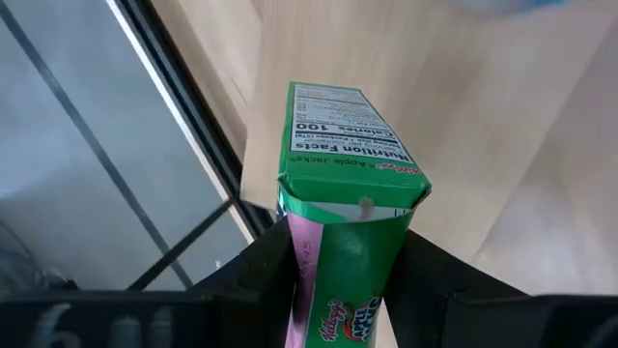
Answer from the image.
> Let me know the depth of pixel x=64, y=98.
Around 155.2 centimetres.
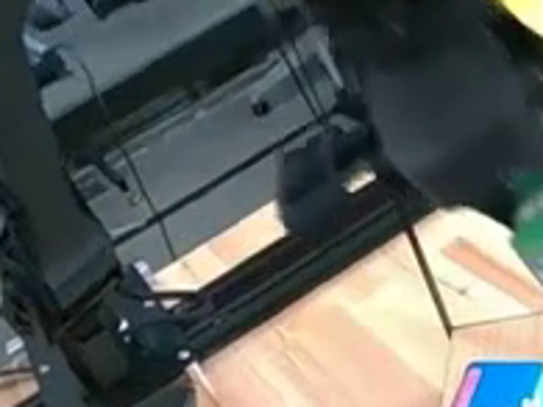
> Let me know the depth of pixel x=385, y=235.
Around 78.5 centimetres.
